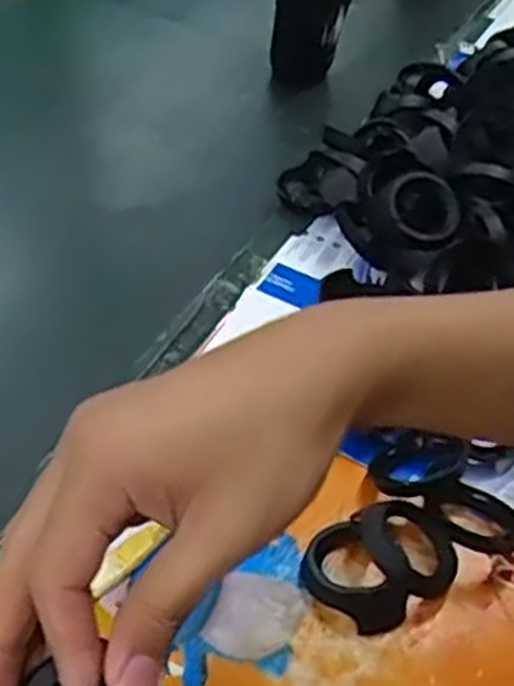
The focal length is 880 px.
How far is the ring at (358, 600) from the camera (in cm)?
49.7
